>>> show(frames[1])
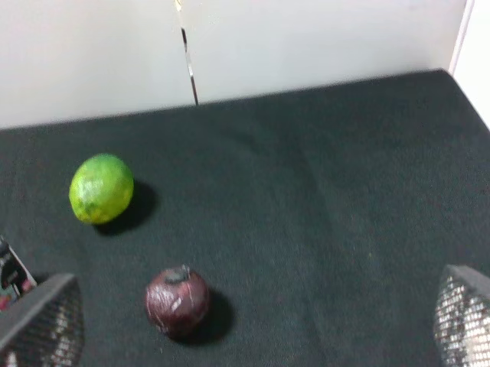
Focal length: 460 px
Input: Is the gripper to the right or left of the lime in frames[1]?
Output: right
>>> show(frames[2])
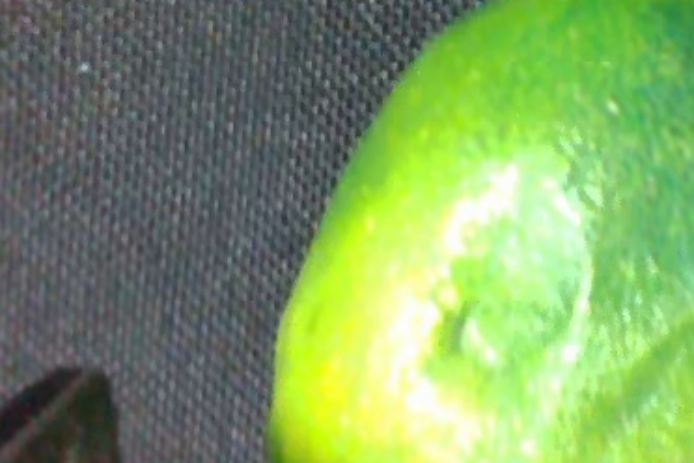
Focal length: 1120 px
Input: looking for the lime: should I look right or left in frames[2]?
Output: right
